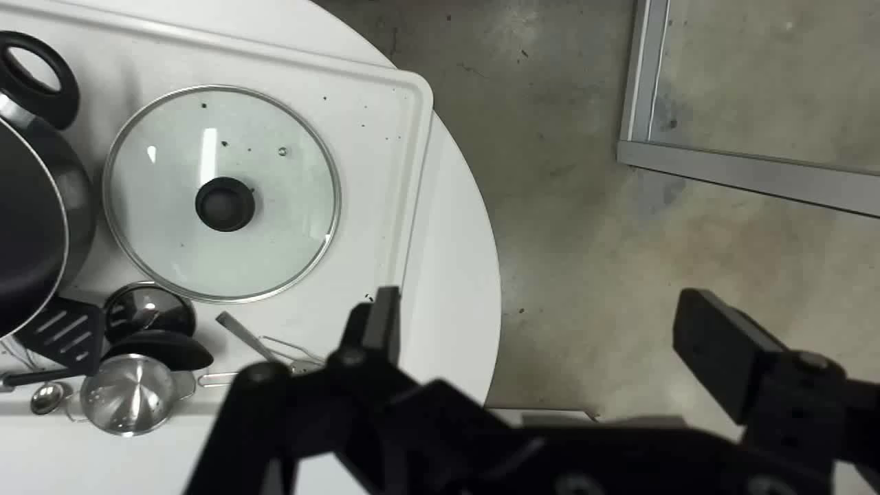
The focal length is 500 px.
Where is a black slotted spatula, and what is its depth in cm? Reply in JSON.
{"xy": [65, 334], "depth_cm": 51.0}
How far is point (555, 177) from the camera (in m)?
1.337
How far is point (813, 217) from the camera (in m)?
1.587
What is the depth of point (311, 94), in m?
0.552
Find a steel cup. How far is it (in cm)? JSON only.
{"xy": [130, 395], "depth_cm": 53.7}
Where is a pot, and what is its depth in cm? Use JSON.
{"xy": [31, 227], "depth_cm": 52.2}
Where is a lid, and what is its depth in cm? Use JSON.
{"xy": [282, 227], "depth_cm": 58.3}
